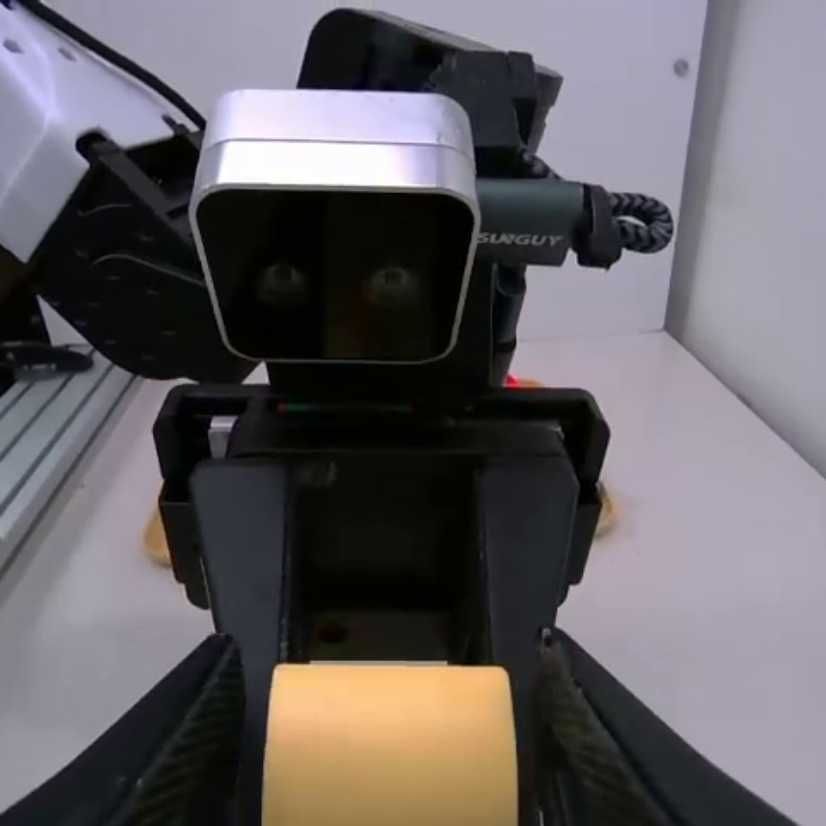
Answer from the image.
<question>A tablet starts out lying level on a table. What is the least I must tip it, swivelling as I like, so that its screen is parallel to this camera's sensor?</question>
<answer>62°</answer>
